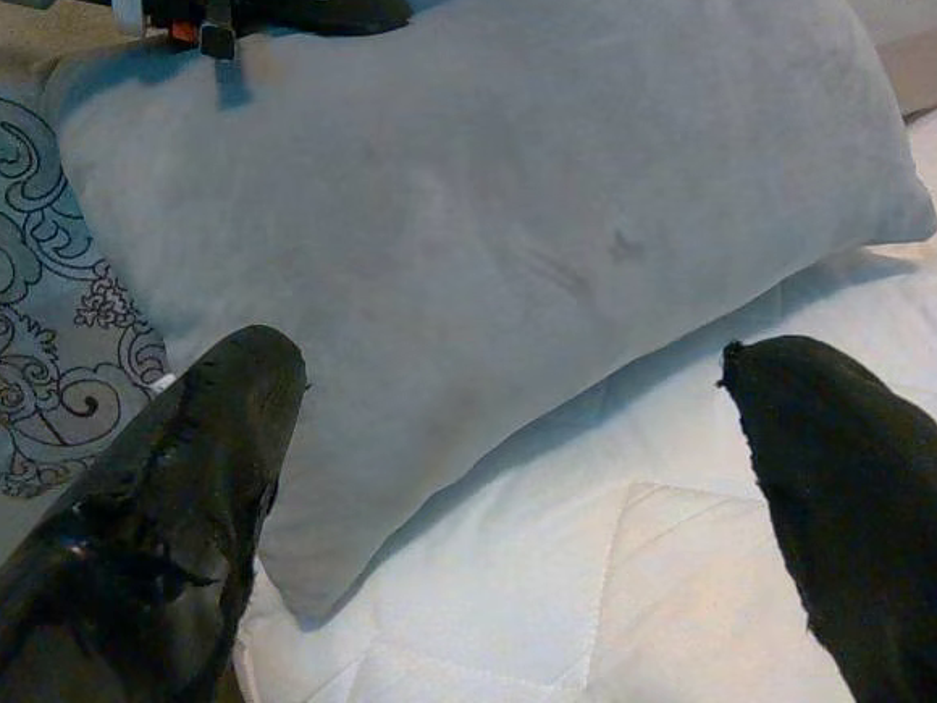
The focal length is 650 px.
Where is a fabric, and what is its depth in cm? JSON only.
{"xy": [482, 202], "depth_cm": 24.1}
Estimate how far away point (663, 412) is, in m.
0.299
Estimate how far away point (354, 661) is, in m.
0.247
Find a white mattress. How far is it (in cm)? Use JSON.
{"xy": [600, 564], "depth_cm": 24.8}
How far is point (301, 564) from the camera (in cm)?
24.0
